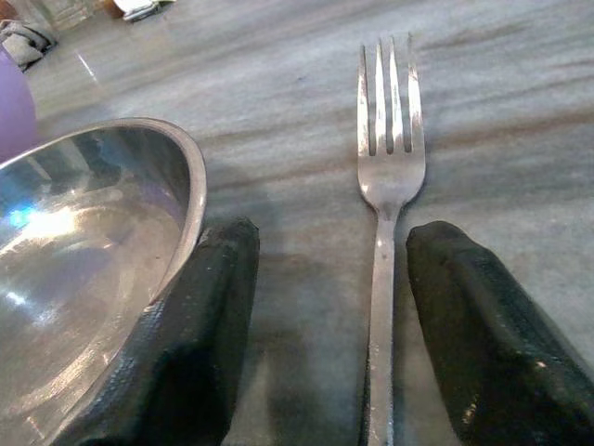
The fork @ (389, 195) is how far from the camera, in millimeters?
Around 116 mm
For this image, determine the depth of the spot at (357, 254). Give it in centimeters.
Around 10.6 cm
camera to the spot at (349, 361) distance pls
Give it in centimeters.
Around 8.6 cm
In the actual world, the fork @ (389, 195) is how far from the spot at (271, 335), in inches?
Around 2.1 in
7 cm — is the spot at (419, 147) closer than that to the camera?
No
